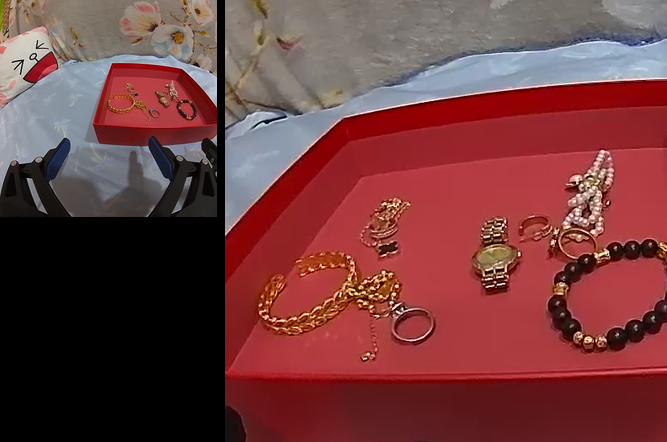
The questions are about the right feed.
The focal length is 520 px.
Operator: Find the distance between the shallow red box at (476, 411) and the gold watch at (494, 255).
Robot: 11.9 centimeters
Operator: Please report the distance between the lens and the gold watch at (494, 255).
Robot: 25.0 centimeters
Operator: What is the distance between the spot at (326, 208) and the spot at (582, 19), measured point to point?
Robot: 29.5 centimeters
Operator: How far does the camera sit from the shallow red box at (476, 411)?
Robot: 13.8 centimeters
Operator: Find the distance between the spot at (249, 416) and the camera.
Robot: 17.3 centimeters
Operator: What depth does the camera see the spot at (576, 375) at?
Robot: 12.1 centimeters
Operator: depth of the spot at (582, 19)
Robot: 46.5 centimeters
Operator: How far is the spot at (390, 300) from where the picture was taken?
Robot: 25.1 centimeters
